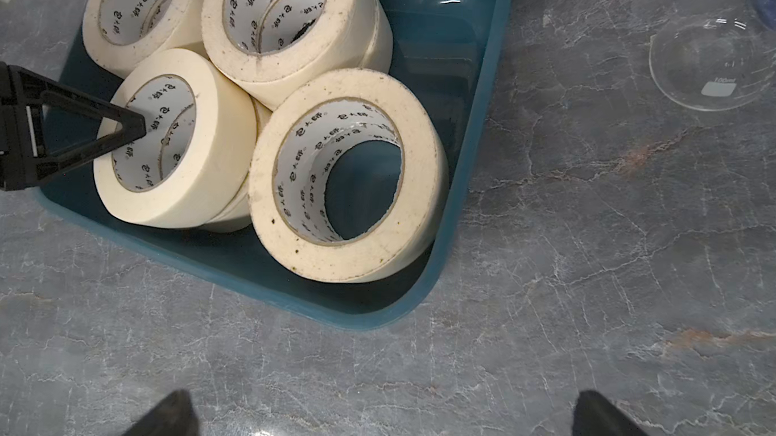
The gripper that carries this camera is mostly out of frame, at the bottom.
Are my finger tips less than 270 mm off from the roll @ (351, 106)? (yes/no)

Yes.

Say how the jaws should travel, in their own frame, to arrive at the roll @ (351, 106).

18 mm to the left, 30 mm up, 163 mm forward.

